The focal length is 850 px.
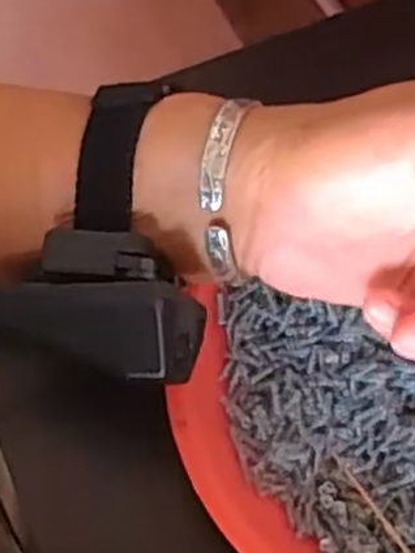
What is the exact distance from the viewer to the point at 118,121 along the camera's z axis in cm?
27.4

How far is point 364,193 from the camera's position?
23.8cm

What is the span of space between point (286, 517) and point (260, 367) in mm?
57

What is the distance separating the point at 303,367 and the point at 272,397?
1.8 cm

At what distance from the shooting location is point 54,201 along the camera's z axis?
27.7 centimetres

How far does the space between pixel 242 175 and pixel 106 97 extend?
5.7cm

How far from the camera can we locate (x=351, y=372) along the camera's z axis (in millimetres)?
324

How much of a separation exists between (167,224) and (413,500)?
134mm

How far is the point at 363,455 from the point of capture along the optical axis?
31.5 cm

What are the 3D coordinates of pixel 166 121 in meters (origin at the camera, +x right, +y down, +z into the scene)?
(-0.013, -0.048, 0.265)

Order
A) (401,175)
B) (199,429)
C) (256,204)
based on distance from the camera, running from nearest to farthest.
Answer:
(401,175) < (256,204) < (199,429)

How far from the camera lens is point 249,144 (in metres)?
0.25

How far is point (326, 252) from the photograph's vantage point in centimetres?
26.6

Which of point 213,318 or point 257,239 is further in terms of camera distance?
point 213,318

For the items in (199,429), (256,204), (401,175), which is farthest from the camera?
(199,429)

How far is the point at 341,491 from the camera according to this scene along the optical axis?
0.31 m

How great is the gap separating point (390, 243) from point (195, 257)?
0.206ft

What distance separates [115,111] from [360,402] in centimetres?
14.1

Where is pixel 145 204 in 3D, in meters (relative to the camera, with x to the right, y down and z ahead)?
(-0.020, -0.023, 0.268)

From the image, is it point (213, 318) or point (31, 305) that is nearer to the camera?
point (31, 305)

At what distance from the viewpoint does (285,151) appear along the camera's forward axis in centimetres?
24.6

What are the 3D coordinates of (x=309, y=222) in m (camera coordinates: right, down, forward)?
(0.030, -0.016, 0.251)
